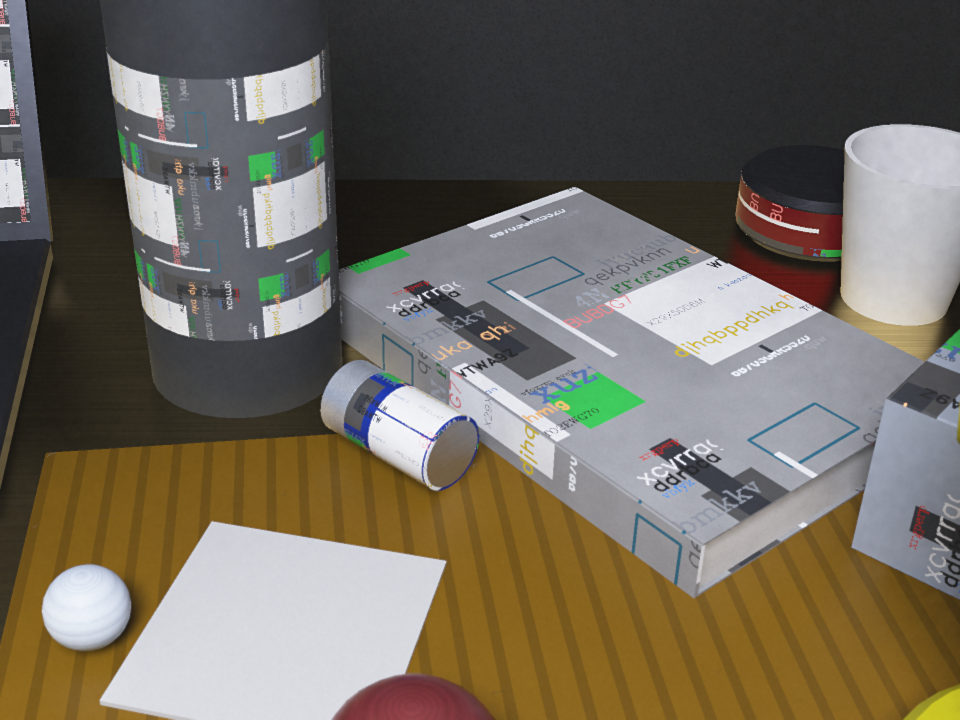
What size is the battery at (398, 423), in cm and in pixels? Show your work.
Real size ≈ 6.8 cm
Edge pixels: (328, 385), (470, 464)
Size in the image = √((470 - 328)² + (464 - 385)²) = 162 px
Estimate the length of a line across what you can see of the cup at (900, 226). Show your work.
Real size ≈ 10.3 cm
Edge pixels: (900, 124), (900, 324)
Size in the image = 324 - 124 = 200 px
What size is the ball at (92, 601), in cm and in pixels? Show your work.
Real size ≈ 2.8 cm
Edge pixels: (55, 639), (118, 576)
Size in the image = √((118 - 55)² + (639 - 576)²) = 89 px
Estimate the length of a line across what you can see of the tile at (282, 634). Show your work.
Real size ≈ 9.5 cm
Edge pixels: (154, 613), (411, 657)
Size in the image = √((411 - 154)² + (657 - 613)²) = 261 px
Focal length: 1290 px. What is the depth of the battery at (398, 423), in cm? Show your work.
Distance = focal length · real size / size in the image = 1290 · 6.8 / 162 = 54.1 cm
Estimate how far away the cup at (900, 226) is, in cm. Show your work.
Distance = focal length · real size / size in the image = 1290 · 10.3 / 200 = 66.4 cm
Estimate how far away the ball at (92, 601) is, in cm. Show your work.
Distance = focal length · real size / size in the image = 1290 · 2.8 / 89 = 40.6 cm
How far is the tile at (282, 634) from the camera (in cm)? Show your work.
Distance = focal length · real size / size in the image = 1290 · 9.5 / 261 = 47.0 cm
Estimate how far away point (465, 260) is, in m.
0.637
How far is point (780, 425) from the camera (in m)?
0.524
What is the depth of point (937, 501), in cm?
46.5
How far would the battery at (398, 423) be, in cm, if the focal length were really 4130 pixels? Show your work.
Distance = focal length · real size / size in the image = 4130 · 6.8 / 162 = 173.4 cm
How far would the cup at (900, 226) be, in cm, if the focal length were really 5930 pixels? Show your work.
Distance = focal length · real size / size in the image = 5930 · 10.3 / 200 = 305.4 cm
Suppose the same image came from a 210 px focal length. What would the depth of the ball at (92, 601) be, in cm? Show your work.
Distance = focal length · real size / size in the image = 210 · 2.8 / 89 = 6.6 cm
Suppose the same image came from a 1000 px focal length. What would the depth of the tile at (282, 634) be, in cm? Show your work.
Distance = focal length · real size / size in the image = 1000 · 9.5 / 261 = 36.4 cm
